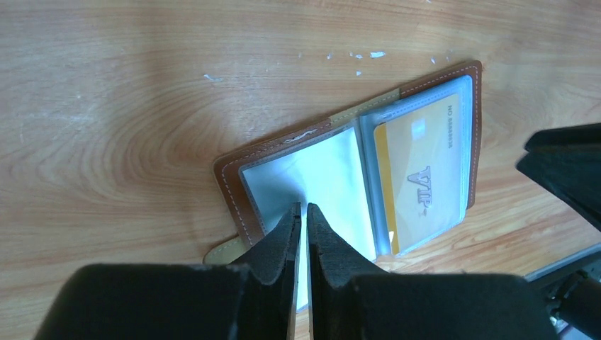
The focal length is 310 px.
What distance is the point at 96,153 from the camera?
0.359ft

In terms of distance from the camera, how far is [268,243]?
0.094m

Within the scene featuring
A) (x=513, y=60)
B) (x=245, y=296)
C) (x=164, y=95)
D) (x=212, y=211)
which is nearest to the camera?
(x=245, y=296)

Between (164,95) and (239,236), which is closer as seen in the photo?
(164,95)

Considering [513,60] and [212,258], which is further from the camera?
[513,60]

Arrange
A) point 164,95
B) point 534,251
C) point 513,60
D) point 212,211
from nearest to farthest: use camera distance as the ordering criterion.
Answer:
point 164,95, point 212,211, point 513,60, point 534,251

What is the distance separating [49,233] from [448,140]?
18.8cm

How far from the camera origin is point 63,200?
0.361 ft

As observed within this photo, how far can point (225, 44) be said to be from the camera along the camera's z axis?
116 mm

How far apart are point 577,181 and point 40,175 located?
218mm

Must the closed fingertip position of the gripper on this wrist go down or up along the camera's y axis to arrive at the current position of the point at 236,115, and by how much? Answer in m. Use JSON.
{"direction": "up", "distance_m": 0.042}

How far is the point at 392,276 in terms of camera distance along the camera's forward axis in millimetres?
33

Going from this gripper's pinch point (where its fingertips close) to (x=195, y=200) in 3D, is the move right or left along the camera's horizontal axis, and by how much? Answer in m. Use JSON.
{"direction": "left", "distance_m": 0.047}

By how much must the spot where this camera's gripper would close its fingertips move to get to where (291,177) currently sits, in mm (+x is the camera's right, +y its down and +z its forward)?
(-5, -15, -4)

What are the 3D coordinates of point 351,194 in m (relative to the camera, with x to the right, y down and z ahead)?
(0.024, 0.011, 0.163)

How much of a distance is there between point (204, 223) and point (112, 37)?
8.0 centimetres

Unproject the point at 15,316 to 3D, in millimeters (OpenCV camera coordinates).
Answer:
(-112, 55, 117)

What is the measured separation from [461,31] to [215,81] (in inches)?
5.30

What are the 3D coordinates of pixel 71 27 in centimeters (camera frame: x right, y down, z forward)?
(-7.3, -4.5, 9.4)

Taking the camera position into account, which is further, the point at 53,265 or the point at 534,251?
the point at 534,251

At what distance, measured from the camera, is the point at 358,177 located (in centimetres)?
16.1

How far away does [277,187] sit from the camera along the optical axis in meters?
0.144

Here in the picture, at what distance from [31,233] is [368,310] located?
13.1 cm

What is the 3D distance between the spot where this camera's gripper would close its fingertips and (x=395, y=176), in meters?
0.052

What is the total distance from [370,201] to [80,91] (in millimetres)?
136

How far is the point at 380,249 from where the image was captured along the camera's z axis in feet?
0.601

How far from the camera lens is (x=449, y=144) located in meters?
0.170
